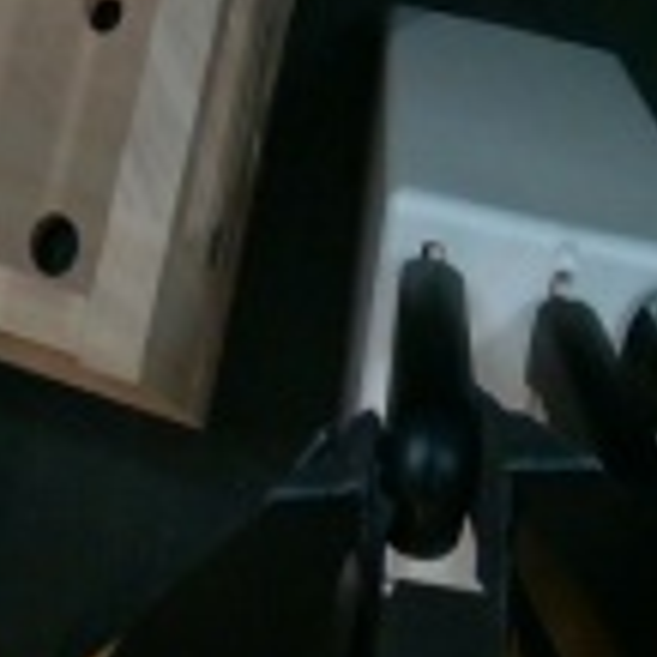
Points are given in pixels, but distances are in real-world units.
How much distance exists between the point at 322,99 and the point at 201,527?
11.2cm

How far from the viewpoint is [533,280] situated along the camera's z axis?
18.0 centimetres

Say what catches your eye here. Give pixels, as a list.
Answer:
- cleaver handle (424, 406)
- white knife block (545, 165)

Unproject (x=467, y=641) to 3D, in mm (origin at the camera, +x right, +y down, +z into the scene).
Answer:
(44, 75, 299)

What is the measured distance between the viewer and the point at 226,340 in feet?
1.011

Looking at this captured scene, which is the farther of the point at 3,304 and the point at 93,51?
the point at 93,51

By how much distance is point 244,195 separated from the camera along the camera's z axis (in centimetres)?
28.7

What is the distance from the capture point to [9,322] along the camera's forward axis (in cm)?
23.9

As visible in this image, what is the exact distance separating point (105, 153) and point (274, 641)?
9.32 inches

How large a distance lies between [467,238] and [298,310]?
0.136m

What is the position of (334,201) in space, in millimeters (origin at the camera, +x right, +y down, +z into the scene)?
(2, -31, 313)

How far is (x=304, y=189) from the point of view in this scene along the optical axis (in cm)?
31.3

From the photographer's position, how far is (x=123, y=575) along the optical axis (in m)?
0.300

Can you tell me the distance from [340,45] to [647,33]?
10.6 centimetres

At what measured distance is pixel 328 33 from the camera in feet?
1.046

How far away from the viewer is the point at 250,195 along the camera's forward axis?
1.013 feet
